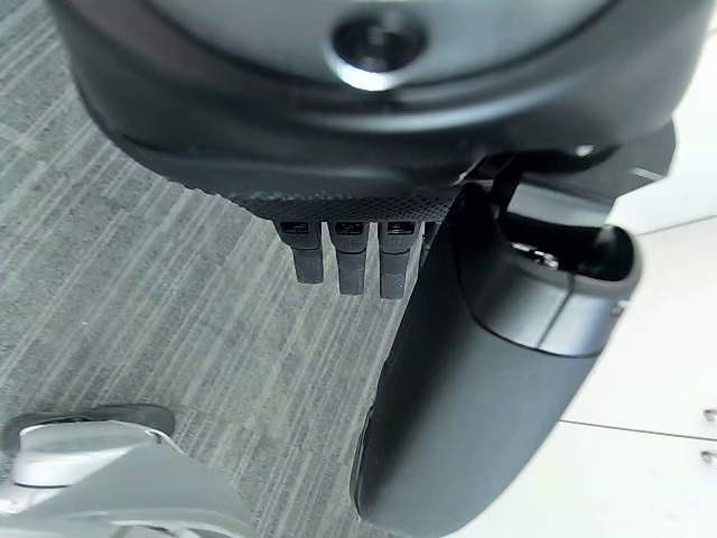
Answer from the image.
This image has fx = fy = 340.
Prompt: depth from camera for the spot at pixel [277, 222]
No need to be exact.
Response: 11 cm.

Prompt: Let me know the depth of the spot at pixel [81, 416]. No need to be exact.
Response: Depth: 43 cm.

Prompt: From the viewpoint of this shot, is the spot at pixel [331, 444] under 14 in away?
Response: Nope

